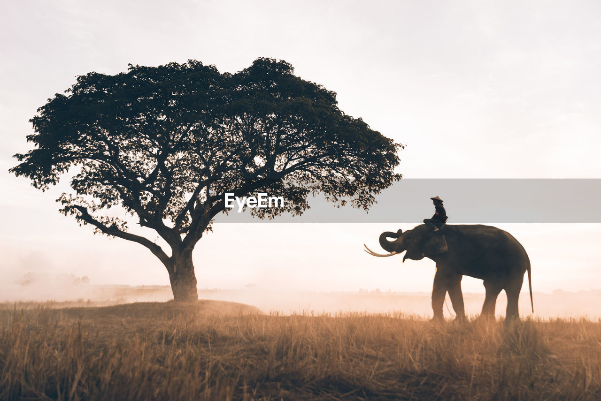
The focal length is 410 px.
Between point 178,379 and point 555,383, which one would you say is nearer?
point 178,379

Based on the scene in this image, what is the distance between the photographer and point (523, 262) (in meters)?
11.0

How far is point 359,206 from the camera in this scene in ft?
72.0

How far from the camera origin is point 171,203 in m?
22.1

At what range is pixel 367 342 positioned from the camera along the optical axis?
281 inches

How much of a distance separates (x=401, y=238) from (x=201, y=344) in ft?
23.7

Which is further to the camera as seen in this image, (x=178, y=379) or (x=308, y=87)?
(x=308, y=87)

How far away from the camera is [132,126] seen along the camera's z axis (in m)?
19.0

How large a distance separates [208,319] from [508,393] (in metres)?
7.35

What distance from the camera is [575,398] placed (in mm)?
5043

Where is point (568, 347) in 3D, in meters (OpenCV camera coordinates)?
(5.15, 2.82, 7.80)

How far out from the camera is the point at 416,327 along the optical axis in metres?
8.45

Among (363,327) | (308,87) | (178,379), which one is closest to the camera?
(178,379)

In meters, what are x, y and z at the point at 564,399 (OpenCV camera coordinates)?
(3.30, 2.49, 5.07)

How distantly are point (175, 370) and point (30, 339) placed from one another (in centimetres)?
237

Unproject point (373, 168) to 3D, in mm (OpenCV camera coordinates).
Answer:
(3591, -1580, 20094)

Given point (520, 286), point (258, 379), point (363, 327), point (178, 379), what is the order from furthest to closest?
point (520, 286), point (363, 327), point (258, 379), point (178, 379)

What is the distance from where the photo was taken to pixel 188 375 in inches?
167

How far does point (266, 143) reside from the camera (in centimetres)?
1988

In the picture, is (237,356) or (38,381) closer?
(38,381)

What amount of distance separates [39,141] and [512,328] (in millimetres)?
19979

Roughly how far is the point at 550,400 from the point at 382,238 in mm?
7511

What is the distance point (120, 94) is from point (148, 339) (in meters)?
15.0
